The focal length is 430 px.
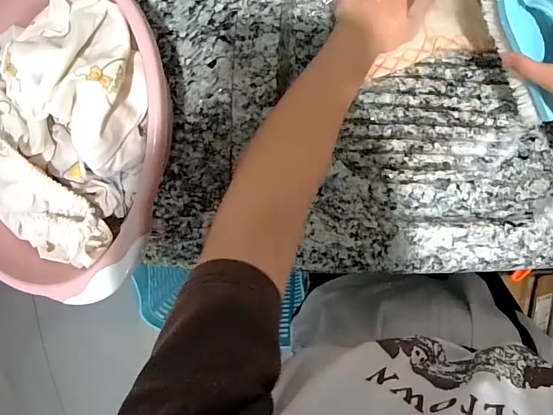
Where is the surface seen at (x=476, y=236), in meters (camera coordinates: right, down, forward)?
(0.183, 0.029, 0.367)

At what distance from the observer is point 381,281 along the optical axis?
0.484m

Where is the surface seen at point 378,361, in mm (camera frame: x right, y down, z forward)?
(59, 96, 250)

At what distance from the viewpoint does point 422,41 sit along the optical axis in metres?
0.403

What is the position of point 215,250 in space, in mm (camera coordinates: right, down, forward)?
(-40, 27, 276)

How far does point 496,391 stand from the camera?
218 mm

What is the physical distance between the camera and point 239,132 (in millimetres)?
386

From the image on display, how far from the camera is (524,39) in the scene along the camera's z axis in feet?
0.984

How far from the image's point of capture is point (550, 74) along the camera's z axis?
0.280 meters

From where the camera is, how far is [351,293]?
47.9 centimetres

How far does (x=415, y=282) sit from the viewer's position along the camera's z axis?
0.468 metres

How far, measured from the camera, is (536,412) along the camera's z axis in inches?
8.00
